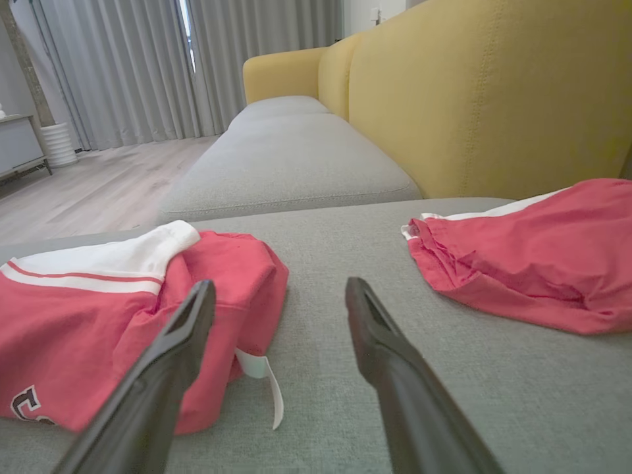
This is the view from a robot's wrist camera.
<question>Which one's further back, the spot at column 165, row 113 or the spot at column 66, row 214?</question>
<answer>the spot at column 165, row 113</answer>
<question>How far from the camera would you say the spot at column 16, row 82 is? I need it in centimeters. No need to be exact. Don't use digits.</question>
<answer>two hundred sixty centimetres</answer>
<question>What's the range from the camera to the spot at column 628, row 264? I need it in centimeters. No need to be exact. Don't use digits.</question>
<answer>twenty-four centimetres</answer>
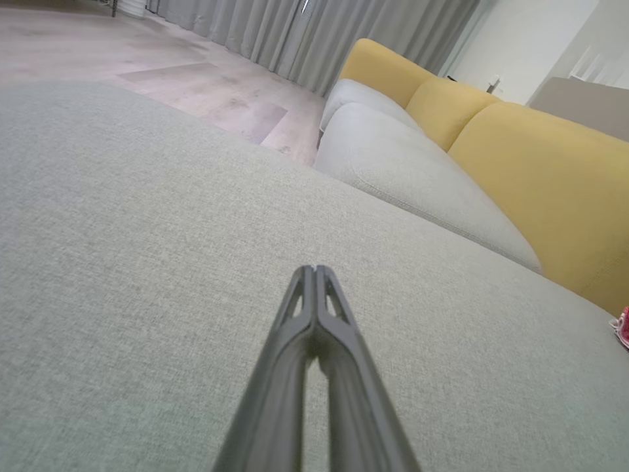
<question>Which one's further back, the spot at column 585, row 98 or the spot at column 234, row 39?</question>
<answer>the spot at column 234, row 39</answer>
<question>How far from the camera would you say the spot at column 343, row 50 is? I need it in centimeters. No need to be exact. Don't use digits.</question>
<answer>three hundred twenty-eight centimetres</answer>
<question>What's the range from the camera to the spot at column 214, row 41? I need it in centimeters. No need to be exact. Don't use digits.</question>
<answer>three hundred thirty-one centimetres</answer>
